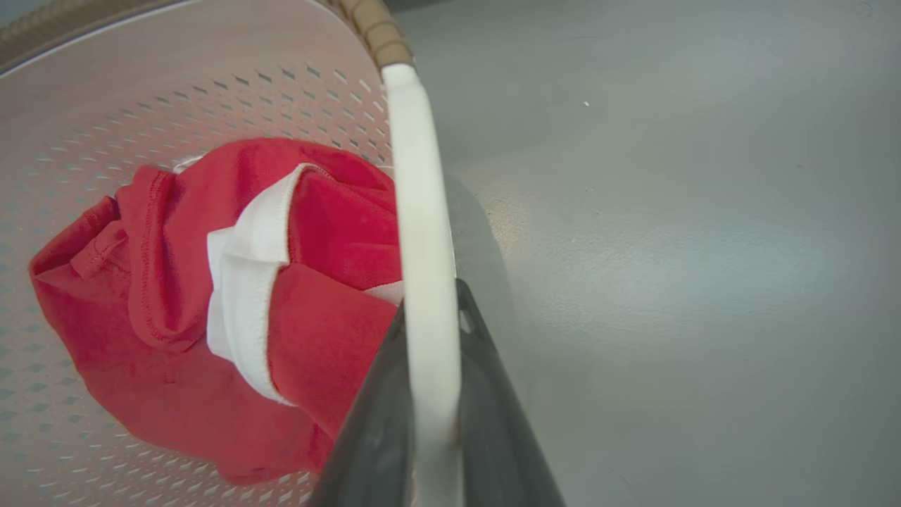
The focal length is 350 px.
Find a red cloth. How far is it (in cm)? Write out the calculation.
Location: (120, 272)
Opposite edges: (142, 438), (282, 139)
Apparent span = sqrt((282 - 142)**2 + (438 - 139)**2) = 330 px
Real span ~ 19.8 cm
Depth = focal length * real span / apparent span = 350 * 19.8 / 330 = 21.0 cm
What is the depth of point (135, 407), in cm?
20.6
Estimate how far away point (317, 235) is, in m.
0.170
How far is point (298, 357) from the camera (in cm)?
12.6
